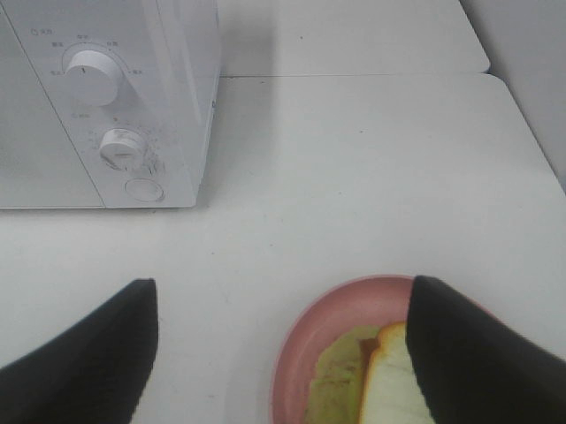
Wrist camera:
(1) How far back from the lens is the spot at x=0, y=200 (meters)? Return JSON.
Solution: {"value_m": 0.449}
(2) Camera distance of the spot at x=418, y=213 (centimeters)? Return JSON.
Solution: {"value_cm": 47.1}
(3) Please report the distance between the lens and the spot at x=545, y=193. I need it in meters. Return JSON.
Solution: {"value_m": 0.489}
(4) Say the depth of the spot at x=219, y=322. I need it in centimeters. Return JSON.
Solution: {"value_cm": 39.4}
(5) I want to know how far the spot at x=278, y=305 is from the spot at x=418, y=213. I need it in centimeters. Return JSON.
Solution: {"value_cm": 18.3}
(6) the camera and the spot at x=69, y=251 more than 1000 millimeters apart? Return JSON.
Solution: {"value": false}
